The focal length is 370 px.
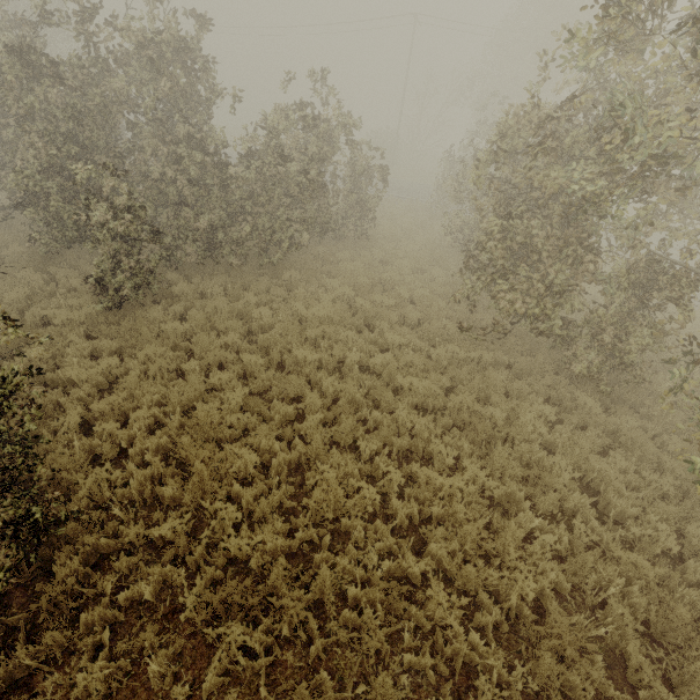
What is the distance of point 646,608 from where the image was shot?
4.65 meters

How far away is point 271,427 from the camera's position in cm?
628

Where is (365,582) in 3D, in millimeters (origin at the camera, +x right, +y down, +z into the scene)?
(195, 3008, 4825)

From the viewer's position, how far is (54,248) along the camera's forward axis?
1043 centimetres

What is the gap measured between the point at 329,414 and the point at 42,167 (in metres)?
9.40

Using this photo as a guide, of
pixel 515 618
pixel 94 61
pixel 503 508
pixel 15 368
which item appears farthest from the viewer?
pixel 94 61

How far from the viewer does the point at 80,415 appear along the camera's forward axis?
6.50 meters

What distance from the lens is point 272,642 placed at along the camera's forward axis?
4.12 m

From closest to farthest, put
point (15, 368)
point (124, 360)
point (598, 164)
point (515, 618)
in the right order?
point (15, 368) → point (515, 618) → point (598, 164) → point (124, 360)

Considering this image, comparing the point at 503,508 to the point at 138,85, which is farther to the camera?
the point at 138,85

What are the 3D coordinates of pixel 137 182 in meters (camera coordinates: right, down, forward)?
(-6.74, -5.33, 11.65)

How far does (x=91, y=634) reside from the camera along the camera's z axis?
4.10m

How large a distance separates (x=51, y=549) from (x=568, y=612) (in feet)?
21.2

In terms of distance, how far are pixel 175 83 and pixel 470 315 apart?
391 inches

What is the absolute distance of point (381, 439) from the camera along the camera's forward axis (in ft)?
21.9

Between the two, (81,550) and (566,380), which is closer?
(81,550)

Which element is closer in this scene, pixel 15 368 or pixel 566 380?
pixel 15 368

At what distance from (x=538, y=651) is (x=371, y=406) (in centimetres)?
442

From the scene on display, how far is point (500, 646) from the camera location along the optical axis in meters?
4.39

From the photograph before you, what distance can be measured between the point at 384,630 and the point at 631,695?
280 cm

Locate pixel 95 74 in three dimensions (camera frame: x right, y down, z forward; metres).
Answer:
(-6.87, -7.45, 9.90)

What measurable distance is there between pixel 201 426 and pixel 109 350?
11.5ft

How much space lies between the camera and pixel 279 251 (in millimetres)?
11814
